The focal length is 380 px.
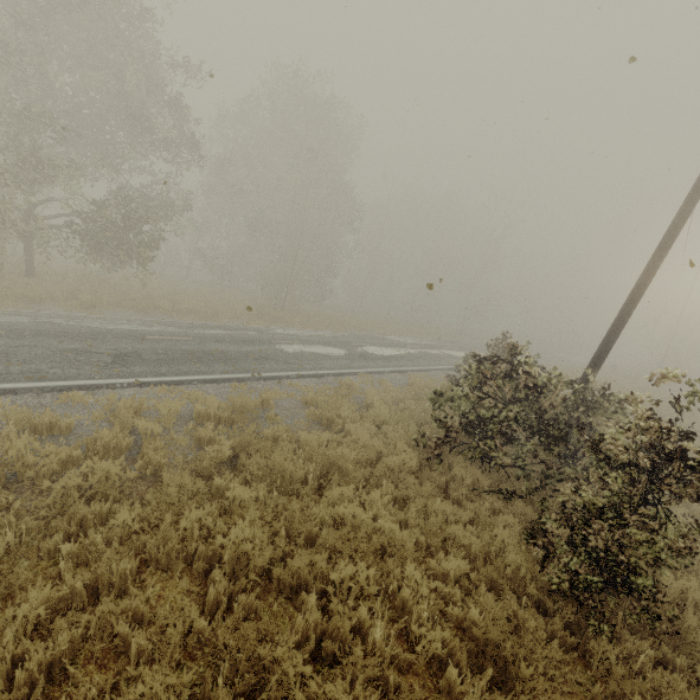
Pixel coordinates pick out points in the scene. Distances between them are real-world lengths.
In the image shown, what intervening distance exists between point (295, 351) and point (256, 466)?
30.6 feet

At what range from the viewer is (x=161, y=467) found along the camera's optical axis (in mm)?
5928

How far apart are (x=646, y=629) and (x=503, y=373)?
440 cm

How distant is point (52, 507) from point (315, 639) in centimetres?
351

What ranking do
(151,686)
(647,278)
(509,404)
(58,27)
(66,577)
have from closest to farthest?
(151,686) < (66,577) < (509,404) < (647,278) < (58,27)

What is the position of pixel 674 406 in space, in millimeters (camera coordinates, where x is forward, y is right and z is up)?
(4401, 3704, -654)

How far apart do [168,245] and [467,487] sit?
32781 mm

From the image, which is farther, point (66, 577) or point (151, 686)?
point (66, 577)

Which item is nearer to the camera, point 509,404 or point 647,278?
point 509,404

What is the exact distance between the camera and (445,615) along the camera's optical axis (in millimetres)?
4531

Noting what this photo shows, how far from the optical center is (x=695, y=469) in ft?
13.0

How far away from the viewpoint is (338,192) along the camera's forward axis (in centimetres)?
3220

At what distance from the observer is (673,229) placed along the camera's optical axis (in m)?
8.49

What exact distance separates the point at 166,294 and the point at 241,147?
13968mm

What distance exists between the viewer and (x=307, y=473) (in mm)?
6704

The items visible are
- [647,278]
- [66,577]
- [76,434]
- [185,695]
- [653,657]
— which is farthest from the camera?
[647,278]

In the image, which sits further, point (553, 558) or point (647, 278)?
point (647, 278)

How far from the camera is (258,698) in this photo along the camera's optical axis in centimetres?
317

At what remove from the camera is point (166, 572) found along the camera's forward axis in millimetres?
4304

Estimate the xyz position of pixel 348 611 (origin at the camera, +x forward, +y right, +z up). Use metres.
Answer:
(4.03, -0.02, -2.82)

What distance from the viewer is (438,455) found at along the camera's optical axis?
797 cm
